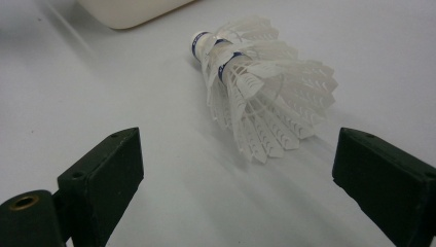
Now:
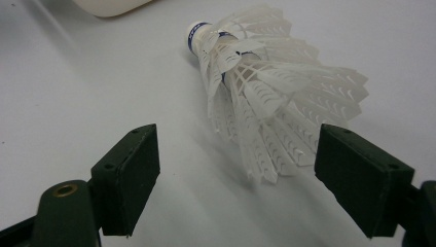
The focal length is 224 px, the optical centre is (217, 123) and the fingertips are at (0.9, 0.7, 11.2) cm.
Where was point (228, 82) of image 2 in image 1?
[225, 79]
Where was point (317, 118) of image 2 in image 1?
[300, 109]
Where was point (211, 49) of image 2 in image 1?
[210, 51]
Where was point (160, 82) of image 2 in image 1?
[167, 83]
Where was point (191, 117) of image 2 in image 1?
[194, 110]
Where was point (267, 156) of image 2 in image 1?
[258, 141]
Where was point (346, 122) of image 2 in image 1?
[324, 112]
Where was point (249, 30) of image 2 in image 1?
[244, 37]
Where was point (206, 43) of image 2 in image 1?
[207, 47]
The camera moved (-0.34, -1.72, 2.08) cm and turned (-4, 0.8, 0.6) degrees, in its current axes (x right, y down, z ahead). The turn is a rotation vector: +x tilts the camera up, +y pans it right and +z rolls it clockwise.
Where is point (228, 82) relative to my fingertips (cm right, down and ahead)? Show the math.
In image 1: (225, 79)
Lens distortion: small
Corrected for the turn = (225, 79) rotated by (4, -0.8, -0.6) degrees = (221, 62)
Shift in y = 62 - 82 = -20 px
Pixels from centre = 62 - 123 = -61 px
Depth = (focal length × move down - pixels from centre × move ahead) / shift = (224 × (-1.72) - (-61) × 2.08) / (-20) = (-385.28 - (-126.88)) / (-20) = -258.4 / (-20) = 12.9 cm
Right of the camera = (x - centre x) × depth / focal length = (228 - 217) × 12.9 / 224 = 0.6 cm
Down from the camera = (y - centre y) × depth / focal length = (82 - 123) × 12.9 / 224 = -2.4 cm
From the fingertips = (right, down, depth) - fingertips = (0.6, -2.4, 12.9) - (0.9, 0.7, 11.2) = (-0.3, -3.1, 1.7) cm
Is that point where the fingertips would close? no
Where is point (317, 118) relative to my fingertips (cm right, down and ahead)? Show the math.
In image 1: (300, 109)
Lens distortion: small
Corrected for the turn = (300, 109) rotated by (4, -0.8, -0.6) degrees = (297, 92)
Shift in y = 92 - 118 = -26 px
Pixels from centre = 92 - 123 = -31 px
Depth = (focal length × move down - pixels from centre × move ahead) / shift = (224 × (-1.72) - (-31) × 2.08) / (-26) = (-385.28 - (-64.48)) / (-26) = -320.8 / (-26) = 12.3 cm
Right of the camera = (x - centre x) × depth / focal length = (317 - 217) × 12.3 / 224 = 5.5 cm
Down from the camera = (y - centre y) × depth / focal length = (118 - 123) × 12.3 / 224 = -0.3 cm
From the fingertips = (right, down, depth) - fingertips = (5.5, -0.3, 12.3) - (0.9, 0.7, 11.2) = (4.6, -1.0, 1.1) cm
Is that point where the fingertips would close? maybe
